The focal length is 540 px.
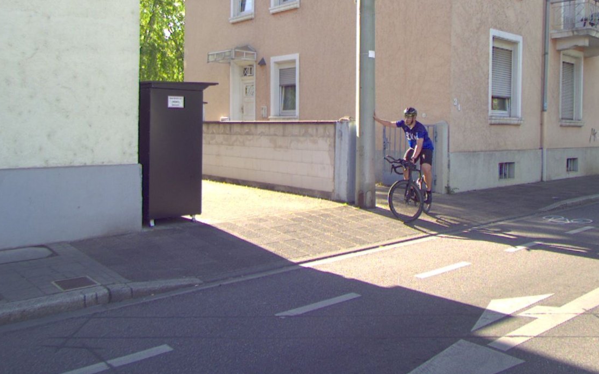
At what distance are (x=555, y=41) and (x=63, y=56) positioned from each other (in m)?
14.1

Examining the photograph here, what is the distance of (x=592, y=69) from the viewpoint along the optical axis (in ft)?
57.3

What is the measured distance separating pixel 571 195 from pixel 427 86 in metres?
3.85

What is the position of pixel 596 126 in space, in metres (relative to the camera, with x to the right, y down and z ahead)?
(9.66, -1.94, 17.98)

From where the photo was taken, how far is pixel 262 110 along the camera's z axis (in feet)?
56.3

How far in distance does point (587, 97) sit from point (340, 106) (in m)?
8.44

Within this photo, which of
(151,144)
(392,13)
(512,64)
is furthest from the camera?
(512,64)

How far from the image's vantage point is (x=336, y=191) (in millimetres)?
10208

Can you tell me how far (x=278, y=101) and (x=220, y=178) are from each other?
4.58 meters

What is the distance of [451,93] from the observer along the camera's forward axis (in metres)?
12.2

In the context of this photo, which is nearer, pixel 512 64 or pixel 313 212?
pixel 313 212

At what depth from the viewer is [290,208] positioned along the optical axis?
29.8ft

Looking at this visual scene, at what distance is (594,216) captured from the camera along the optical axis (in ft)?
32.5

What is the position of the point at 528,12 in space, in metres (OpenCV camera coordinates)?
(6.09, -4.50, 14.28)

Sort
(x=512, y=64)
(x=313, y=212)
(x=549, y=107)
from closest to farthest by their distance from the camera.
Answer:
1. (x=313, y=212)
2. (x=512, y=64)
3. (x=549, y=107)

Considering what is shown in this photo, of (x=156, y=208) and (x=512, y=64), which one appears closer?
(x=156, y=208)

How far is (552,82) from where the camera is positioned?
1560 cm

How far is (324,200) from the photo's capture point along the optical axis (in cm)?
991

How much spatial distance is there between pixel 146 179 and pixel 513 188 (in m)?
9.20

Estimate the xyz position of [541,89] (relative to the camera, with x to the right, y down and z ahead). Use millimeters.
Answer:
(6722, -2624, 15136)

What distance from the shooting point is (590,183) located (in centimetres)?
1464

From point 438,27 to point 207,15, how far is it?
979cm
